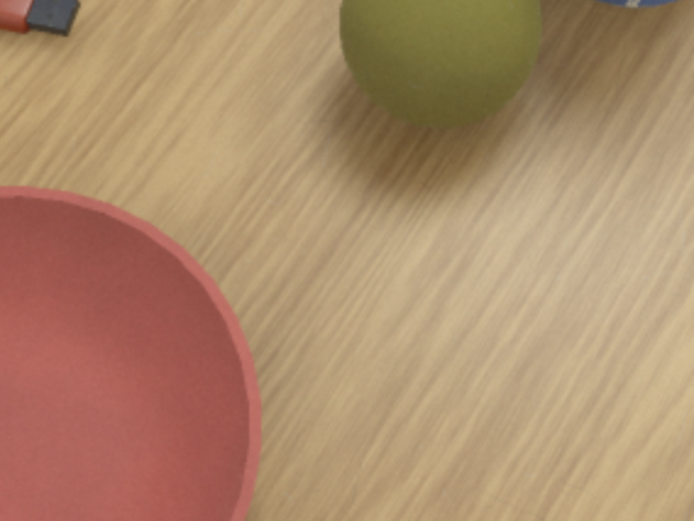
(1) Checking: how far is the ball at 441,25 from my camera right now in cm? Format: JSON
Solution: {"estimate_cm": 32.0}
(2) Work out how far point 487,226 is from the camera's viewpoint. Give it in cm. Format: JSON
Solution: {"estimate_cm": 35.5}
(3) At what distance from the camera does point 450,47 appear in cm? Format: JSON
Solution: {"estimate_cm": 32.2}
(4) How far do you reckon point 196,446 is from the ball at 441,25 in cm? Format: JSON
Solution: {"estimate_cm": 12.4}
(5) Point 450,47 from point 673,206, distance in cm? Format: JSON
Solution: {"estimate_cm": 8.5}
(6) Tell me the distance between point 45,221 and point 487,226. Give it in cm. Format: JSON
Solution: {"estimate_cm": 12.0}
